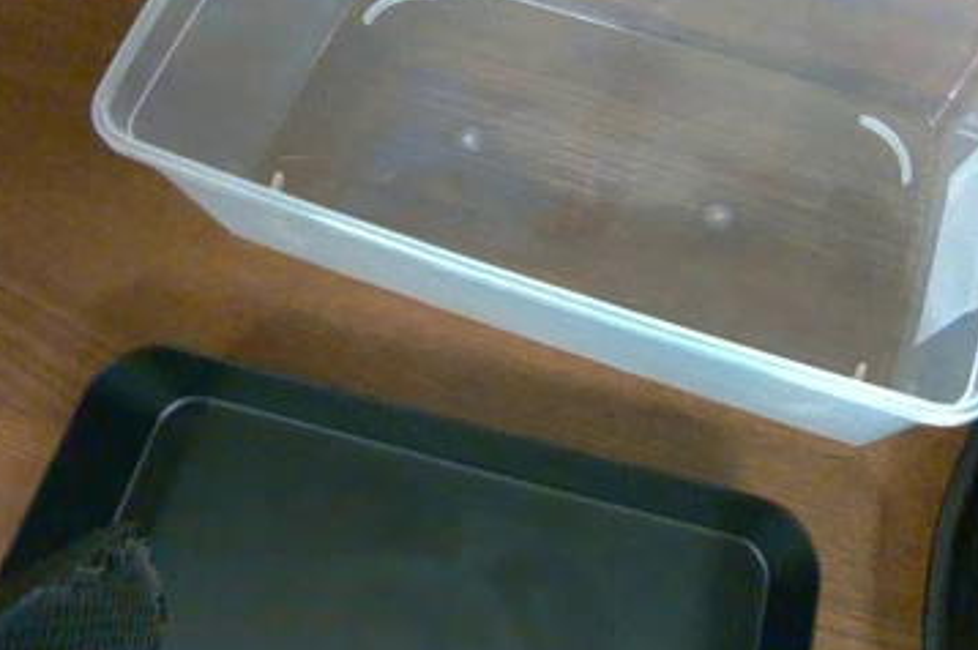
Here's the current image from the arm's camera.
> The shallow black tray at pixel column 449, row 583 right of the gripper? Yes or no?
No
> Along the approach axis only, how far from the fingertips to the shallow black tray at pixel column 449, row 583?
About 17.2 cm
> Gripper vs the shallow black tray at pixel column 449, row 583 in the camera picture: move up or move down to point straight at it?
Down
